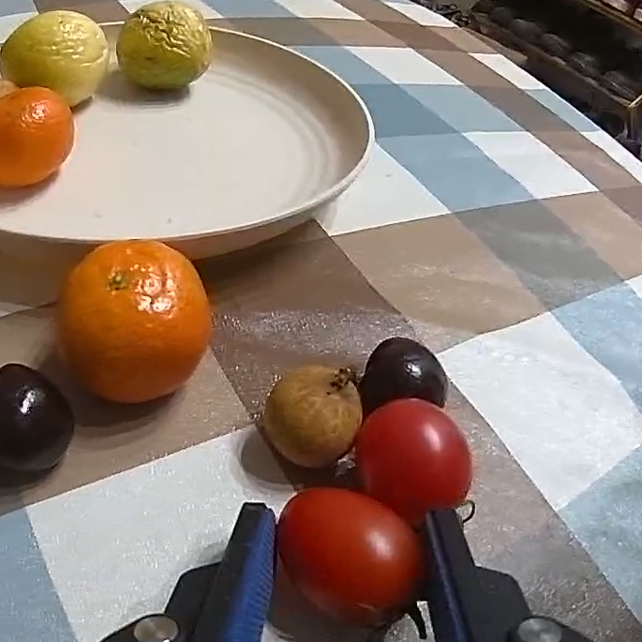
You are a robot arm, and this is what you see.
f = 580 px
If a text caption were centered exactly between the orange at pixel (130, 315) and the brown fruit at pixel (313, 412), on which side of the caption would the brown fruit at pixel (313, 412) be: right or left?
right

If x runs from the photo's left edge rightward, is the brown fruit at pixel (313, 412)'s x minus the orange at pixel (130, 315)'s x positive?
yes

